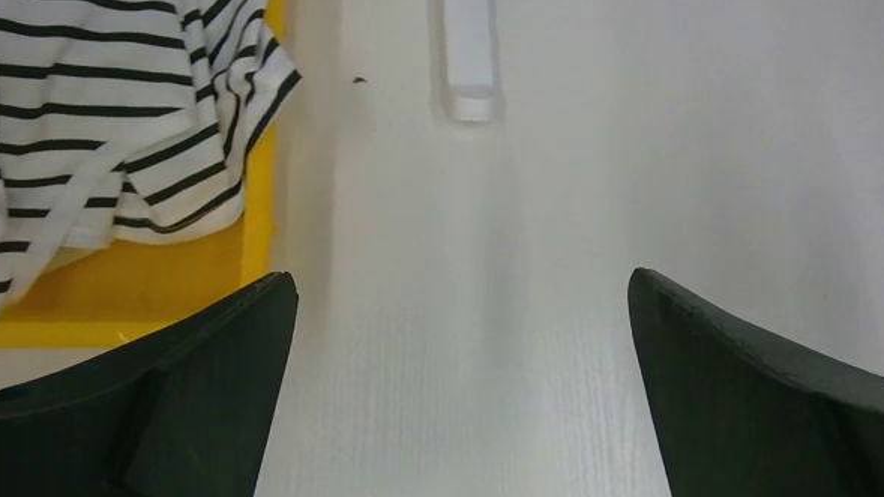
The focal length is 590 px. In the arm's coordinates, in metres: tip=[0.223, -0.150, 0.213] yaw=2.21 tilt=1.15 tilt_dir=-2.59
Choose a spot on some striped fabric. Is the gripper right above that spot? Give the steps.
Striped fabric: pixel (129, 74)
Going straight down, the gripper lands at: (402, 335)
Gap right in the image ≈ -0.140 m
Gap up in the image ≈ 0.117 m
Image right, in the arm's axes = (cos(yaw), sin(yaw)) = (cos(2.21), sin(2.21)) = (-0.597, 0.803)
Image up, in the arm's axes = (-sin(yaw), cos(yaw)) = (-0.803, -0.597)
Move = gap right · image right + gap up · image up = -0.140 · (-0.597, 0.803) + 0.117 · (-0.803, -0.597) = (-0.010, -0.182) m
Target = tip + move = (0.223, -0.150) + (-0.010, -0.182) = (0.213, -0.332) m
Distance to move = √((-0.010)² + (-0.182)²) = 0.182 m
Lined up (within 0.02 m)? 0.182 ≥ 0.02, so no
